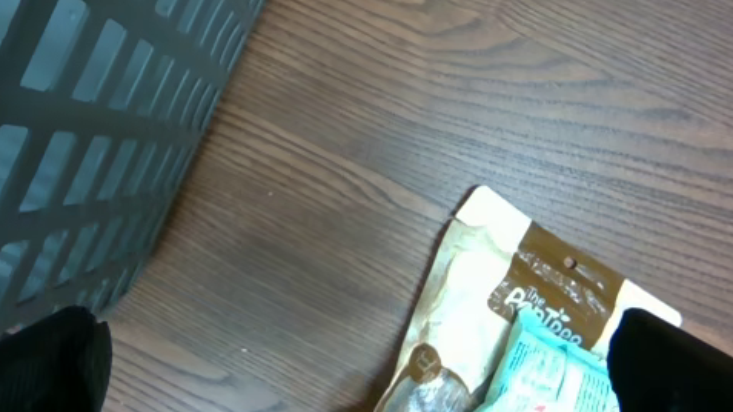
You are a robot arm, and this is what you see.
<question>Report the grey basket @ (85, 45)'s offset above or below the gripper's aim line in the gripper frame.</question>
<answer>1.5in up</answer>
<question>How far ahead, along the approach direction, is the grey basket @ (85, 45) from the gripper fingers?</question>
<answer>3.1in</answer>
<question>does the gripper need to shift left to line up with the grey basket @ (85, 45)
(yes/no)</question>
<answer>yes</answer>
